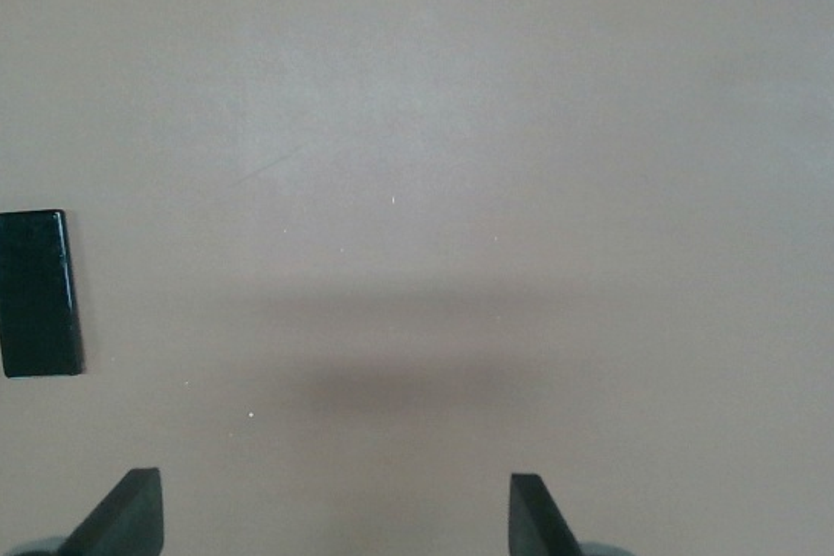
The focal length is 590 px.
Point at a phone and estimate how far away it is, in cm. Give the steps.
Position in the image: (29, 254)
Opposite edges: (24, 213), (45, 375)
Span in pixels = √((45 - 24)² + (375 - 213)²) = 163 px
Actual span ≈ 15.4 cm
Distance from the camera = focal length · actual span / span in pixels = 590 · 15.4 / 163 = 55.7 cm
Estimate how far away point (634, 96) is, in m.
0.536
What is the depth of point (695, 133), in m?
0.541
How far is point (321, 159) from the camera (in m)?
0.541
